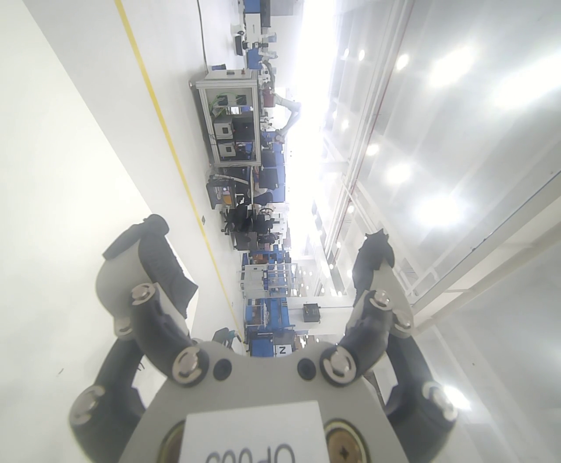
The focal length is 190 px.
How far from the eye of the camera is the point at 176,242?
86.70 inches

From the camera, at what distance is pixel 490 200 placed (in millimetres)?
3381

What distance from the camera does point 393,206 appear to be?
216.00 inches

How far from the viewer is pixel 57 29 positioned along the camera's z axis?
1019 mm

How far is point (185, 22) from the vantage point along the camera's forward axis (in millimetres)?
2546

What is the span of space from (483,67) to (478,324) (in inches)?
192.53

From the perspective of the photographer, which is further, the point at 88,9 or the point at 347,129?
the point at 347,129

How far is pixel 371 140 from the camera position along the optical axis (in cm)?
582.9

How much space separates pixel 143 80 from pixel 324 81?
5.72 m

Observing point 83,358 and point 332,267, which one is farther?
point 332,267

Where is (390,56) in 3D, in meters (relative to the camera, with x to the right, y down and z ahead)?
(2.836, -4.076, 4.604)

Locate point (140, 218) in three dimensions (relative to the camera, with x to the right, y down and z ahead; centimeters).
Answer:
(-34.6, -3.1, 52.5)

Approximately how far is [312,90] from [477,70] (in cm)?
368.3

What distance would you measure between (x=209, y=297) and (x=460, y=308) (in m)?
5.71

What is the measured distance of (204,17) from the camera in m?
3.21

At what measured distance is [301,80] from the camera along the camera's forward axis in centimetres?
560.9

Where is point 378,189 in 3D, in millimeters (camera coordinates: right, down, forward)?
(3274, -1217, 5891)

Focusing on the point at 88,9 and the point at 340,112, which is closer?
the point at 88,9

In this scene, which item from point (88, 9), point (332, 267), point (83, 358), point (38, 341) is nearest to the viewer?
point (38, 341)

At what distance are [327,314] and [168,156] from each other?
7.27 metres

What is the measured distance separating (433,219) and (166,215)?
211.85 inches

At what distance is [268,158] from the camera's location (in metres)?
3.82

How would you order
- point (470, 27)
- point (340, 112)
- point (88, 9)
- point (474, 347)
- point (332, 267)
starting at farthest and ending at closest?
point (332, 267) > point (340, 112) > point (474, 347) > point (470, 27) > point (88, 9)
